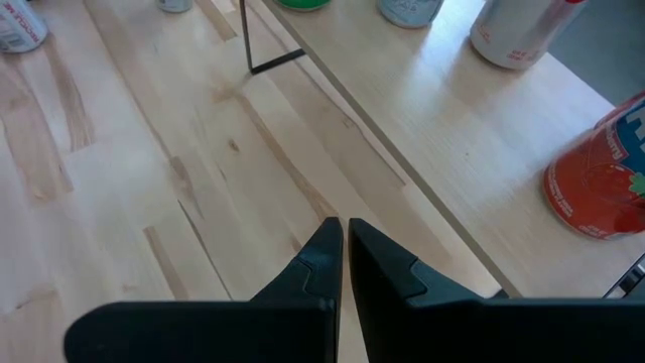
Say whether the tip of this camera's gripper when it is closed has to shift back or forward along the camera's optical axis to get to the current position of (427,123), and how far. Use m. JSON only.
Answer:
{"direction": "forward", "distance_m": 0.142}

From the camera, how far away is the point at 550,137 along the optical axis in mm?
256

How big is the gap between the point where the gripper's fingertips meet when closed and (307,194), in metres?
0.27

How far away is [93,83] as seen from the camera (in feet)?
1.36

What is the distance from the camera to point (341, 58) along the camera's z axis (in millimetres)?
274

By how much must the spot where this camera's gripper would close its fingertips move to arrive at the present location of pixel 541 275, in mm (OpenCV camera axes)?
(130, 44, 96)

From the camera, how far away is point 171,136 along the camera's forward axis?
15.38 inches

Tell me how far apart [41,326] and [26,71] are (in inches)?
12.61

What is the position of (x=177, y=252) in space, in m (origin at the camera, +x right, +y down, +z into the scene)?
(-0.145, 0.076, 0.332)

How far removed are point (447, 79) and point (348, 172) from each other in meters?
0.16

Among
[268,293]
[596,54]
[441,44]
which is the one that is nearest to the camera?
[268,293]

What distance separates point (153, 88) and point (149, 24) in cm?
12.0

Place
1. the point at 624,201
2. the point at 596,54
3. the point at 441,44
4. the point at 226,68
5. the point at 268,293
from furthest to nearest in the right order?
the point at 596,54 > the point at 226,68 > the point at 441,44 > the point at 624,201 > the point at 268,293

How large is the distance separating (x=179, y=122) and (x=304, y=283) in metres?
0.39

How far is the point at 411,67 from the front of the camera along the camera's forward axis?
0.28 meters

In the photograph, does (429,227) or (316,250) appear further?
(429,227)

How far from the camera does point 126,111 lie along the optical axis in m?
0.40

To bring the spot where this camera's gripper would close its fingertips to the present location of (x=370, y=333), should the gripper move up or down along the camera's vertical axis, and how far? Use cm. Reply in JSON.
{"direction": "down", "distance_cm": 2.0}

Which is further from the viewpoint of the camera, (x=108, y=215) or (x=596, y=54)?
(x=596, y=54)

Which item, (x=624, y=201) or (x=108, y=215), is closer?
(x=624, y=201)

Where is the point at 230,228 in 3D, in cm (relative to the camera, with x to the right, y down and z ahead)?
(-9.6, 5.4, 34.8)

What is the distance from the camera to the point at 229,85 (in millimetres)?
433

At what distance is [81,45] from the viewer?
43.9cm

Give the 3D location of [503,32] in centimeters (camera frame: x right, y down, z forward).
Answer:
(14.6, -11.6, 25.8)

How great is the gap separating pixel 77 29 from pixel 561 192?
0.59 m

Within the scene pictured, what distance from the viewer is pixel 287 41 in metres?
0.48

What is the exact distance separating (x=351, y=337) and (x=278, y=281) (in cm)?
28.3
